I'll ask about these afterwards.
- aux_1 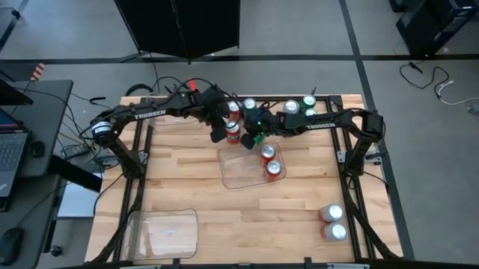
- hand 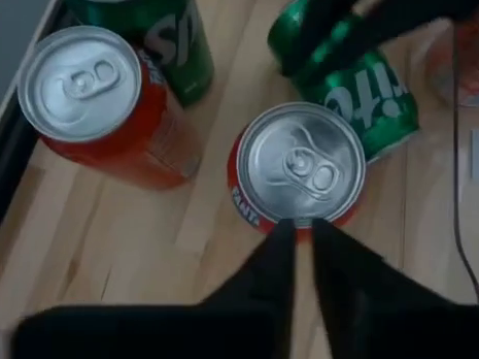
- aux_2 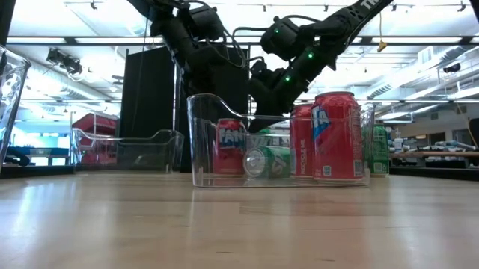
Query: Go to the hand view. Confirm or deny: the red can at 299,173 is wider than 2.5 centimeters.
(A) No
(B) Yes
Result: (B) Yes
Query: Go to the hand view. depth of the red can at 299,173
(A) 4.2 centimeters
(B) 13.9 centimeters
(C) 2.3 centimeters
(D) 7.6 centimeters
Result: (B) 13.9 centimeters
